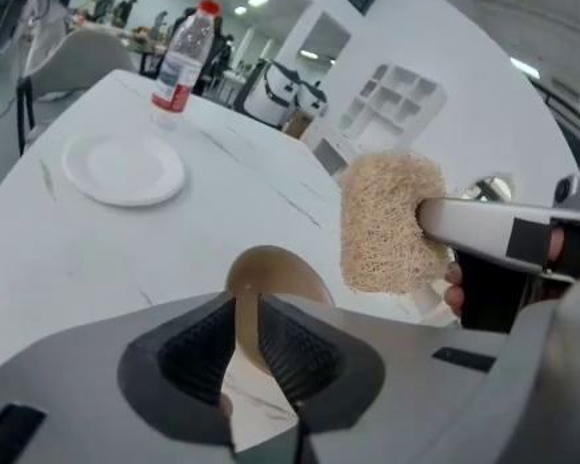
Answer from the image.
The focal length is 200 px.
- Please give distance of the point at x=156, y=252 from the loofah scrubber near x=391, y=220. Measure in centimetres.
= 18.7
- Estimate how far from the lens the point at x=272, y=235 is. Measure in centimetres.
= 28.7
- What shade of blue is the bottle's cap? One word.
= Red
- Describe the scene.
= A gripper reaches over a white, marble-patterned table, with a tan bowl at its jaws. On the right, a second gripper holds a beige, fibrous scrubber. A white plate and a clear bottle with a red cap are on the table, and a room with chairs is visible behind.
- What distance is the brown bowl near x=275, y=272 from the camera at (centimetres)?
= 20.4
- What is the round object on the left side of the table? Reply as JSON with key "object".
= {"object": "white plate"}
